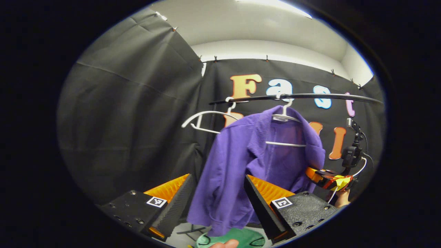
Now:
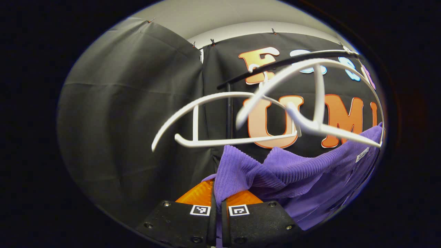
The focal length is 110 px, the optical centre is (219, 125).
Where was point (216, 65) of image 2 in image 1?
[212, 81]
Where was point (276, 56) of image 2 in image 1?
[257, 83]
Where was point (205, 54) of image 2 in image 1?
[207, 69]
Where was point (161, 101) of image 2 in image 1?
[169, 102]
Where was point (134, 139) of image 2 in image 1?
[149, 124]
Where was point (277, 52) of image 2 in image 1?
[260, 79]
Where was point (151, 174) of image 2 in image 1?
[152, 151]
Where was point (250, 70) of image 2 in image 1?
[227, 100]
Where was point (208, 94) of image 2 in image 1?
[201, 102]
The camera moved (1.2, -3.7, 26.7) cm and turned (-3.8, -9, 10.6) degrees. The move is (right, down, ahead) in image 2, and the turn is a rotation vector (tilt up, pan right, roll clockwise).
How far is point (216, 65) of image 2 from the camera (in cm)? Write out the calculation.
In image 1: (212, 81)
Lens distortion: too large to triangulate
Depth by eye ≈ 75.3 cm
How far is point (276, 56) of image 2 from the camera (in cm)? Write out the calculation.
In image 1: (257, 83)
Lens distortion: too large to triangulate
Depth by eye ≈ 49.6 cm
